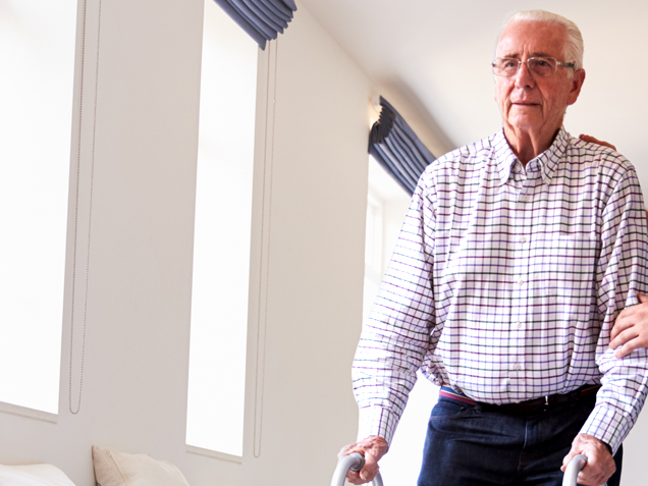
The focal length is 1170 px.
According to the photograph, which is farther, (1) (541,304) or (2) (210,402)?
(2) (210,402)

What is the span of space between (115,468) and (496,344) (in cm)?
233

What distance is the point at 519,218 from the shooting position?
2.23 m

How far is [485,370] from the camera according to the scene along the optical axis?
7.10 feet

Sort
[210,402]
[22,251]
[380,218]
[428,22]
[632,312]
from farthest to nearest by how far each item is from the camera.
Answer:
[380,218], [428,22], [210,402], [22,251], [632,312]

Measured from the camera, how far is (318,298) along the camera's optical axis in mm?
6606

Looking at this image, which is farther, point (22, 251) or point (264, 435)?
point (264, 435)

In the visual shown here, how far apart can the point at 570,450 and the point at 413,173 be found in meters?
6.33

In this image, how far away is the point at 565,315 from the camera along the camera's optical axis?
6.97 ft

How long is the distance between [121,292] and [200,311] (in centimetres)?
127

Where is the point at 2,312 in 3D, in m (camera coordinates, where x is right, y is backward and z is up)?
(-1.13, -4.08, -0.24)

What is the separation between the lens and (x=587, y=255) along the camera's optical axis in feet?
7.07

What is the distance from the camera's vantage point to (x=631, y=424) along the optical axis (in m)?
2.06

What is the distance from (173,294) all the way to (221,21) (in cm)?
154

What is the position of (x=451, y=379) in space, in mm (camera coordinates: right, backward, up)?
(244, -2227, -260)

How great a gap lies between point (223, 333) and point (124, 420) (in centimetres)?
121

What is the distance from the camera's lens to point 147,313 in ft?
15.2

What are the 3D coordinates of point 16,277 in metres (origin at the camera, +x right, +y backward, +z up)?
(-1.09, -4.12, -0.12)

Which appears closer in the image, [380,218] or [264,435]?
[264,435]

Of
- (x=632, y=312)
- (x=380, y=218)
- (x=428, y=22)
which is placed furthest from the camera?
(x=380, y=218)

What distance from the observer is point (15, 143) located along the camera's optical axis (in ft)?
13.9

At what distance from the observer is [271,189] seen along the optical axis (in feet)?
19.3

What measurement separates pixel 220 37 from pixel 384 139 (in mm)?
2050
